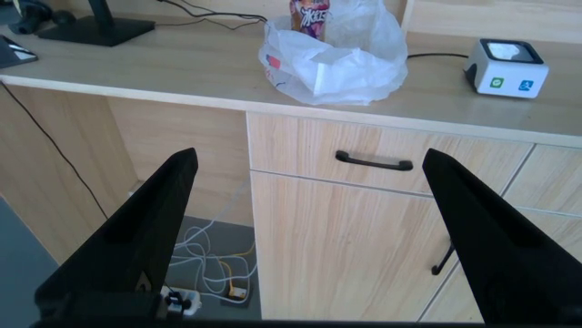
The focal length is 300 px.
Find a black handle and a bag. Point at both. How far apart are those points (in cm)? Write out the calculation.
Black handle: at (342, 156), depth ≈ 46.3 cm
Bag: at (346, 71), depth ≈ 36.8 cm
Offset across the image ≈ 10.0 cm
Depth offset = 46.3 − 36.8 = 9.5 cm
Distance = √(offset across the image² + depth offset²) = √(10.0² + 9.5²) = 13.8 cm
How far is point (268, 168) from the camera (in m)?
0.519
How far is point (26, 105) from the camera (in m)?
0.777
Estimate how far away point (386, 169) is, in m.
0.474
